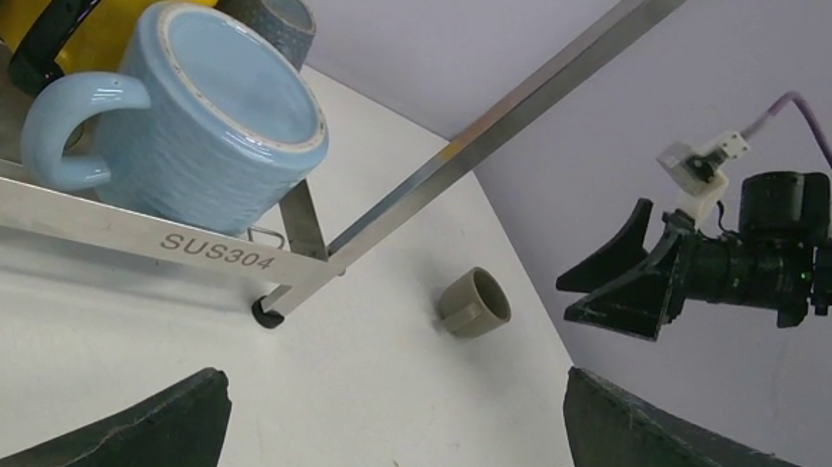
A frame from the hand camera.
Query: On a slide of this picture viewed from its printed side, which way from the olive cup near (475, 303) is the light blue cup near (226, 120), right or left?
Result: left
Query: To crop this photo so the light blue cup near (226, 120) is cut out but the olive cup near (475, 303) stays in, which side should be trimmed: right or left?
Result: left
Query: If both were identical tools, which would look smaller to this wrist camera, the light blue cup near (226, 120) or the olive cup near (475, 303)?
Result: the olive cup
